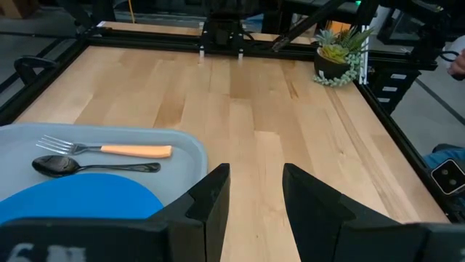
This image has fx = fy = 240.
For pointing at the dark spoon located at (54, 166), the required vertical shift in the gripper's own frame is down.
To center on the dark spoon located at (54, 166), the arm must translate left.
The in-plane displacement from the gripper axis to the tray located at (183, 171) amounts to 9.2 centimetres left and 12.8 centimetres down.
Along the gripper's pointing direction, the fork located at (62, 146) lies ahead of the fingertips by 25.6 centimetres.
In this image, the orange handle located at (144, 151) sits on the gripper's left.
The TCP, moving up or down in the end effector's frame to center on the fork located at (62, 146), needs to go 9.6 centimetres down.
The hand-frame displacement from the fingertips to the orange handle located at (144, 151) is 15.7 centimetres left, 10.2 centimetres down and 25.0 centimetres forward.
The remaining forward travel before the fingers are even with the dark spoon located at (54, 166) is 20.6 centimetres.
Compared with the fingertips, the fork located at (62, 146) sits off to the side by 29.5 centimetres left.
